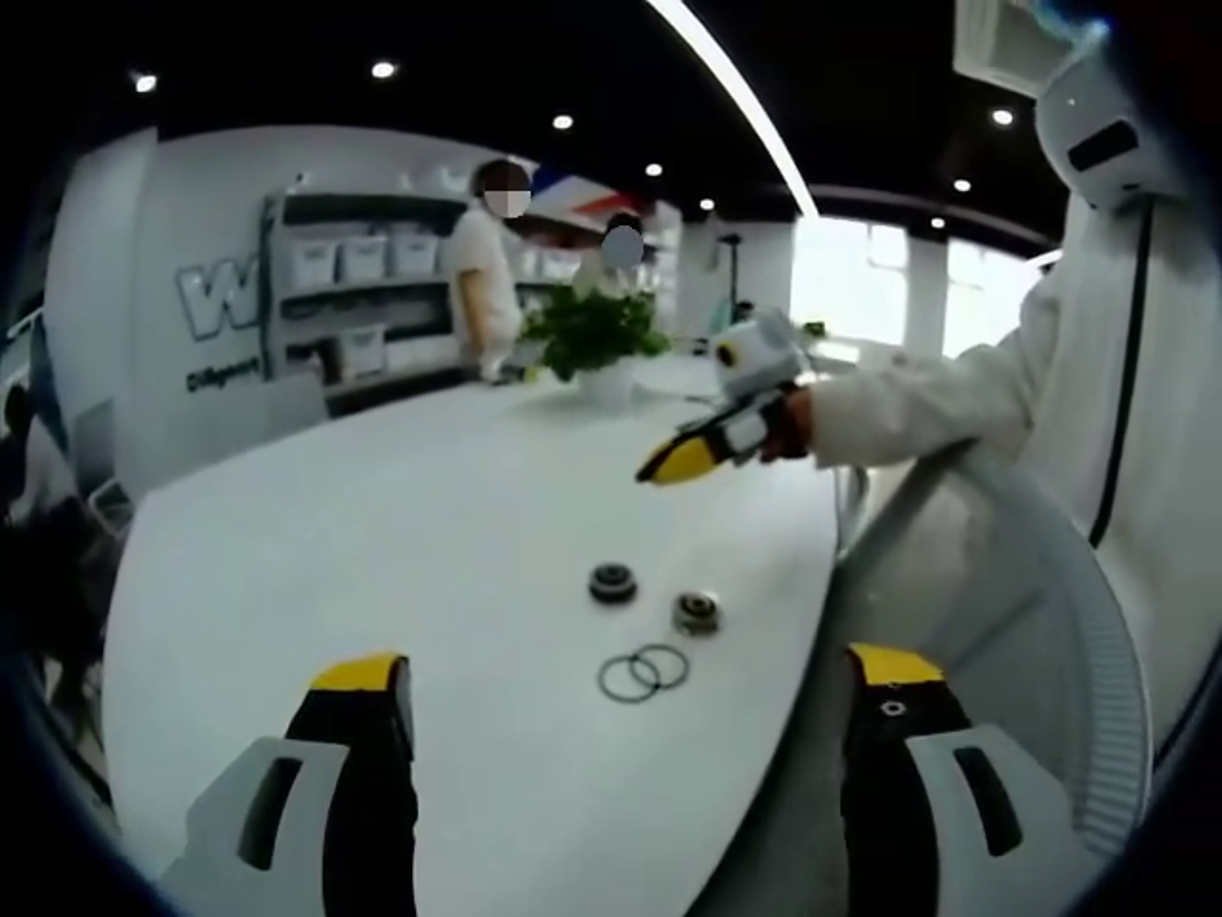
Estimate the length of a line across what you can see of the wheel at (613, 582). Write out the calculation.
Actual span ~ 4.2 cm
Edges: (589, 582), (636, 582)
Span in pixels = 636 - 589 = 47 px
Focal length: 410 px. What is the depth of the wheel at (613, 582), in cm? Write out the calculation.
Distance from the camera = focal length * actual span / span in pixels = 410 * 4.2 / 47 = 36.6 cm
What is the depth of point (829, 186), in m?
3.31
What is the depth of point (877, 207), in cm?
366.8
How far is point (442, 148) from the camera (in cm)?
219.3
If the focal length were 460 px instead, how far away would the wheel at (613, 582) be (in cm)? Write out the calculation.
Distance from the camera = focal length * actual span / span in pixels = 460 * 4.2 / 47 = 41.1 cm
